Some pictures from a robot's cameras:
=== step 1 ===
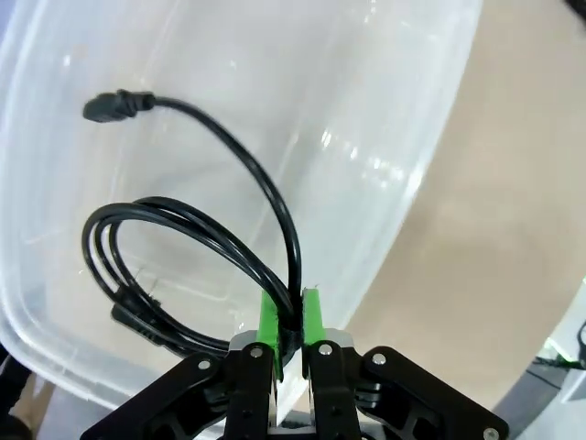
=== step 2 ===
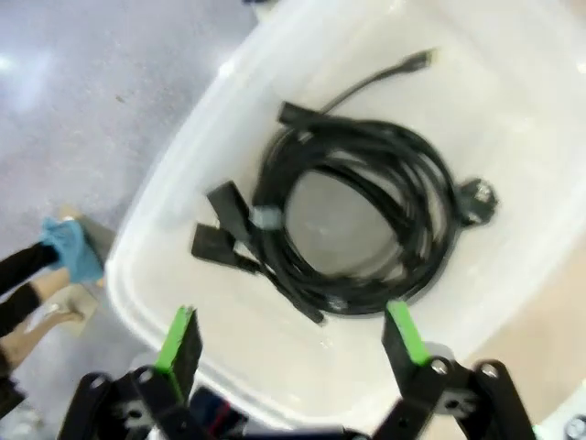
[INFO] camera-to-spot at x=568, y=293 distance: 11.0 inches.
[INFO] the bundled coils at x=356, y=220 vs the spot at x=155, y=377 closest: The spot at x=155, y=377.
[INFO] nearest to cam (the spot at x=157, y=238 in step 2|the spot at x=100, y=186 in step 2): The spot at x=157, y=238 in step 2.
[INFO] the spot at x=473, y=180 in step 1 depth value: 10.2 inches.
